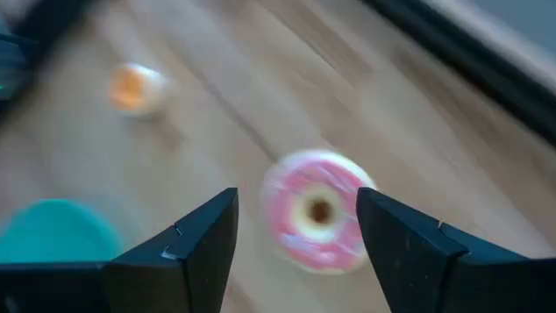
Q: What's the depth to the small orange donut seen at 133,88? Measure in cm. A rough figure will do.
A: about 29 cm
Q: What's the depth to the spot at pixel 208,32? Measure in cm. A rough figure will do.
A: about 28 cm
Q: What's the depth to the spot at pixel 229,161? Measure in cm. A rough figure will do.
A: about 26 cm
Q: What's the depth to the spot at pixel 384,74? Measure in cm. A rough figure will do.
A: about 22 cm
